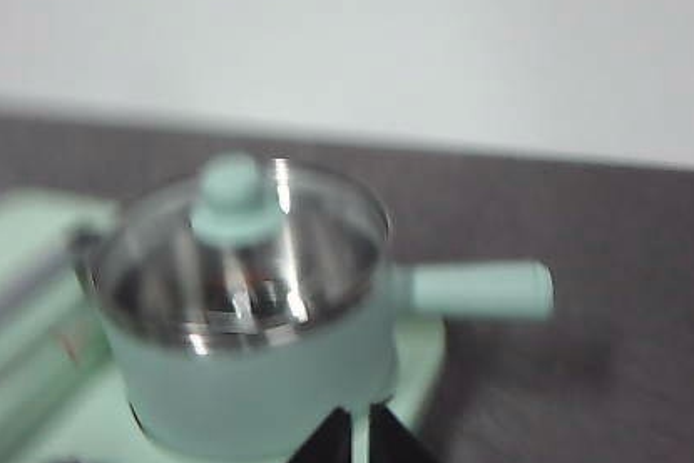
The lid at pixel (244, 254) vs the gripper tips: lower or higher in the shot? higher
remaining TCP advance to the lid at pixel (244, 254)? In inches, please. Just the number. 9.7
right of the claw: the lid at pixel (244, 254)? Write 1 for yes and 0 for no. 0
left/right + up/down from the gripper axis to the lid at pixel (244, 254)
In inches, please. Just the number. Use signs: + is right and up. [-2.2, -2.6]
